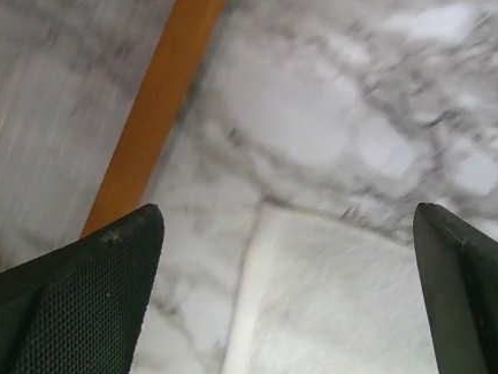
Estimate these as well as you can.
Identify whether the towel at (329, 352) is left or right of the gripper in the image.
right

